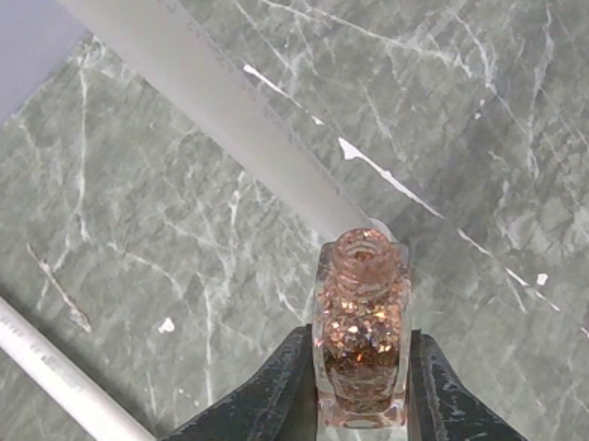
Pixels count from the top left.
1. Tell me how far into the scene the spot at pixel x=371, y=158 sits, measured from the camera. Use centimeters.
45.1 centimeters
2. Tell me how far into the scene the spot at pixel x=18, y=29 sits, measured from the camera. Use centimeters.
58.5 centimeters
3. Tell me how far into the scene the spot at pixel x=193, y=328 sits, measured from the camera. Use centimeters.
46.3 centimeters
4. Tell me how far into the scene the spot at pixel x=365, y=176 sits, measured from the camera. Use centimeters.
44.8 centimeters
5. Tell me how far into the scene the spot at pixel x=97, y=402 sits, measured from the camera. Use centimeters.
44.3 centimeters
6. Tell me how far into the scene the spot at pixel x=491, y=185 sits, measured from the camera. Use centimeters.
40.7 centimeters
